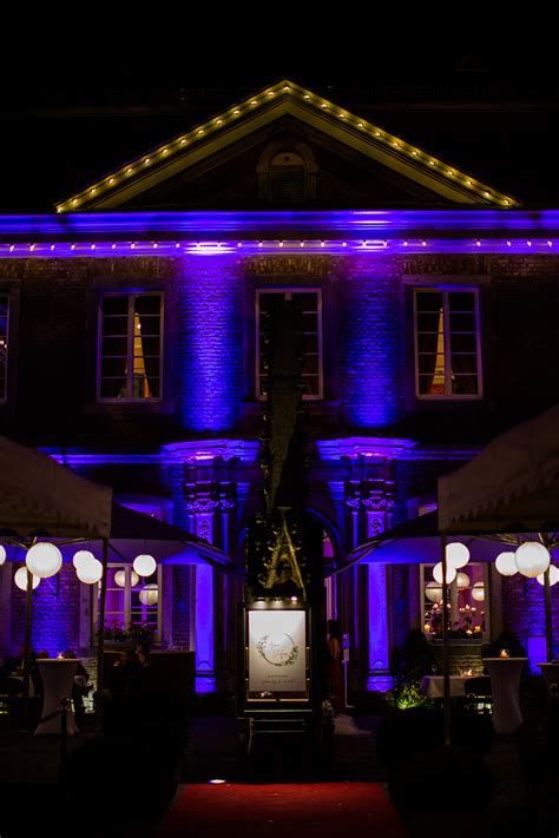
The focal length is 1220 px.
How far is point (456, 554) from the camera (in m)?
15.031
